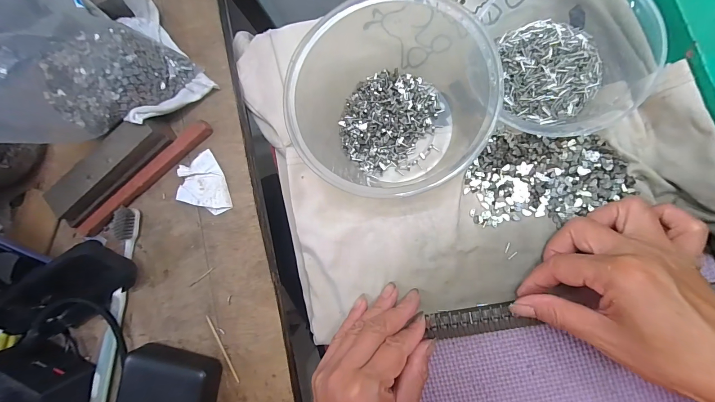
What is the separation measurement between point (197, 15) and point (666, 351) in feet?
1.354

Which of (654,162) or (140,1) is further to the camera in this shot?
(140,1)

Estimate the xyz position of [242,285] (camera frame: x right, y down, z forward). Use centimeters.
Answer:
(-9.6, 7.1, 26.9)

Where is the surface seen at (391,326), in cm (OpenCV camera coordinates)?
(2.6, 9.5, 24.2)

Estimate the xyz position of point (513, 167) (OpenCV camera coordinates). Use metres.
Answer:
(0.127, -0.027, 0.260)

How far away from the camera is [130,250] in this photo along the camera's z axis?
0.930 feet

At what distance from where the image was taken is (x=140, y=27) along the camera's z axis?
0.288 m

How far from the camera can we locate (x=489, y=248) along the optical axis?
26.2 cm

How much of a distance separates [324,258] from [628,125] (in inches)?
10.32

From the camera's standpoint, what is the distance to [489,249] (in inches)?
10.34

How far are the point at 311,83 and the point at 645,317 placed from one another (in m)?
0.277

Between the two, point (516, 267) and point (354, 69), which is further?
point (354, 69)

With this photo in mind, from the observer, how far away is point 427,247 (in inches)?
10.70

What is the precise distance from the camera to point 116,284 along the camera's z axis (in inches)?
10.75

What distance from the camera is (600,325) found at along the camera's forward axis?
0.199 m

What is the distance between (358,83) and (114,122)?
202mm

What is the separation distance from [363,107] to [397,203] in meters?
0.091

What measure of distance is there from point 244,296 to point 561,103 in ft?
0.985

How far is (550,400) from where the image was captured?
9.93 inches

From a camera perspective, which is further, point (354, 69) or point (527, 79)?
point (354, 69)

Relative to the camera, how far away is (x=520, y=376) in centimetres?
25.7
